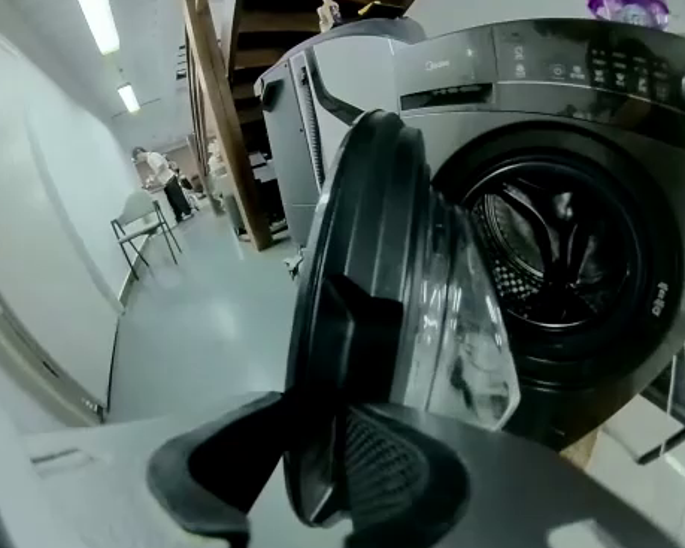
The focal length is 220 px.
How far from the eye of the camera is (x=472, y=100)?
29.0 centimetres

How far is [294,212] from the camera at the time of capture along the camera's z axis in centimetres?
102.4

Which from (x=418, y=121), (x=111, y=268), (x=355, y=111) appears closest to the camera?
(x=418, y=121)

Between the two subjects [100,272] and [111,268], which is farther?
[111,268]

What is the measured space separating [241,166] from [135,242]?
1.937m

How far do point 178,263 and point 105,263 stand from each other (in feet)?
2.235

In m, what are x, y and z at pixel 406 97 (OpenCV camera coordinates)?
(0.133, -0.341, 0.379)

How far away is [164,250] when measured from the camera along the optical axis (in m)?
2.260

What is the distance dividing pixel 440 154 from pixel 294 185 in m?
0.699

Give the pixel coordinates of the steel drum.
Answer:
(564, 260)

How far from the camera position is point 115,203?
1.842 m

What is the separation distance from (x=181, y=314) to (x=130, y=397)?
582 millimetres

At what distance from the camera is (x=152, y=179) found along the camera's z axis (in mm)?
3113

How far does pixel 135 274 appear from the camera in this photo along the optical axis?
66.54 inches

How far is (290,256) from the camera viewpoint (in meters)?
1.560

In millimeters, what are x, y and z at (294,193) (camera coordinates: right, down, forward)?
(-205, -359, 955)

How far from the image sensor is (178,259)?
1.933 meters

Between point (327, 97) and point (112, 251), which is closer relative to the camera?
point (327, 97)
